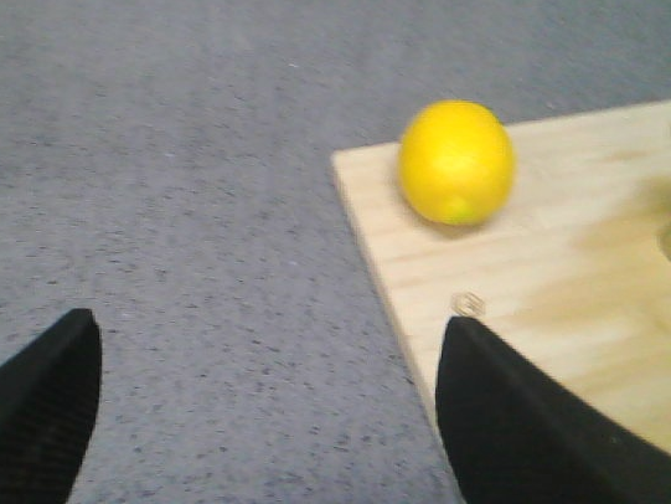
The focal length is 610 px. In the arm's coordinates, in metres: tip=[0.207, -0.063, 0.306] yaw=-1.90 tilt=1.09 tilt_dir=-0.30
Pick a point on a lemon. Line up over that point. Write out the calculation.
Lemon: pixel (457, 163)
Spot straight below the gripper: below the picture
Offset right in the picture ≈ 0.100 m
Offset up in the picture ≈ 0.183 m
Picture right, in the arm's axes = (cos(yaw), sin(yaw)) = (cos(-1.90), sin(-1.90)) = (-0.323, -0.946)
Picture up, in the arm's axes = (-sin(yaw), cos(yaw)) = (0.946, -0.323)
Move = offset right · picture right + offset up · picture up = 0.100 · (-0.323, -0.946) + 0.183 · (0.946, -0.323) = (0.141, -0.154) m
Goal = tip + move = (0.207, -0.063) + (0.141, -0.154) = (0.348, -0.217) m
Length of the move = √(0.141² + (-0.154)²) = 0.209 m
Lined up before moving (within 0.02 m)? 0.209 ≥ 0.02, so no
